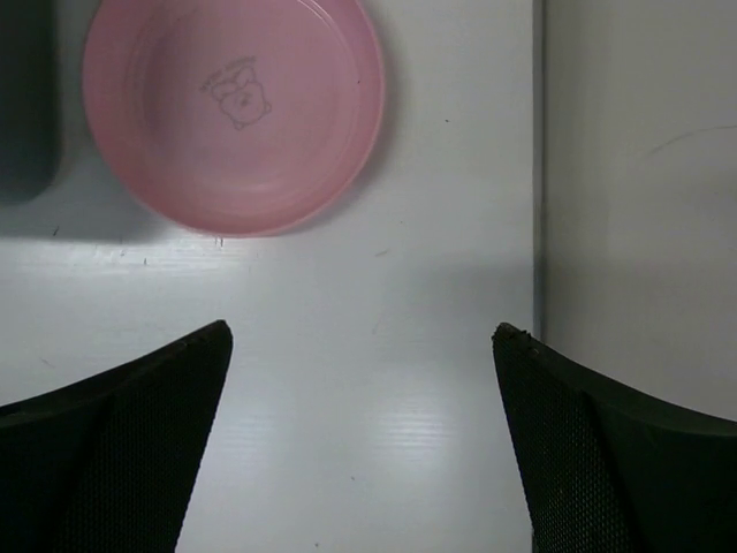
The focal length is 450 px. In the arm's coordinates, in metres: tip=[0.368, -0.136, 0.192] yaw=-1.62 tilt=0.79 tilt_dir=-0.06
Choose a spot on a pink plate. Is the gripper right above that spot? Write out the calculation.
Pink plate: pixel (234, 110)
Spot straight below the gripper: (368, 279)
Error right in the picture: about -0.096 m
Error up in the picture: about 0.121 m
Picture right, in the arm's axes = (cos(yaw), sin(yaw)) = (cos(-1.62), sin(-1.62)) = (-0.049, -0.999)
Picture up, in the arm's axes = (-sin(yaw), cos(yaw)) = (0.999, -0.049)
Move = error right * picture right + error up * picture up = -0.096 * (-0.049, -0.999) + 0.121 * (0.999, -0.049) = (0.126, 0.090) m
Goal = tip + move = (0.368, -0.136) + (0.126, 0.090) = (0.494, -0.046) m
Length of the move = sqrt(0.126^2 + 0.090^2) = 0.155 m
Lined up (within 0.02 m)? 0.155 >= 0.02, so no
